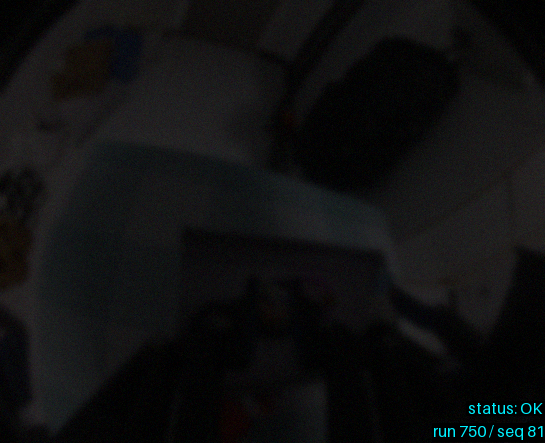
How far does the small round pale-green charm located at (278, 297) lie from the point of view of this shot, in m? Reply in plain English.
The range from the camera to the small round pale-green charm located at (278, 297) is 0.119 m.

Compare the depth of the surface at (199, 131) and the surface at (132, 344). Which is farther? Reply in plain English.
Measured from the camera, the farther of the surface at (199, 131) and the surface at (132, 344) is the surface at (199, 131).

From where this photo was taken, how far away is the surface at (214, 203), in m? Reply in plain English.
In camera coordinates, the surface at (214, 203) has a depth of 0.201 m.

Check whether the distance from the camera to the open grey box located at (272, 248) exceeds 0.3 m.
No.

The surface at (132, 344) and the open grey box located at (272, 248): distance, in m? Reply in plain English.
The distance separating the surface at (132, 344) and the open grey box located at (272, 248) is roughly 0.133 m.

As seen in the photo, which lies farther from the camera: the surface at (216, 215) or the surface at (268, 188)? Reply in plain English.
In this photo, of the surface at (216, 215) and the surface at (268, 188), the more distant one is the surface at (268, 188).

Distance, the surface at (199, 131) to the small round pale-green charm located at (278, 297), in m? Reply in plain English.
The distance from the surface at (199, 131) to the small round pale-green charm located at (278, 297) is 0.895 m.

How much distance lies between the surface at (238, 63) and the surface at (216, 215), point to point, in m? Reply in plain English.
The distance separating the surface at (238, 63) and the surface at (216, 215) is roughly 1.805 m.

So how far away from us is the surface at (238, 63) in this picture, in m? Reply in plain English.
Judging by eye, the surface at (238, 63) is 1.315 m from the camera.

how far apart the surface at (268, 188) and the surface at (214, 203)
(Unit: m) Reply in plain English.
As the crow flies, the surface at (268, 188) to the surface at (214, 203) is 0.071 m.

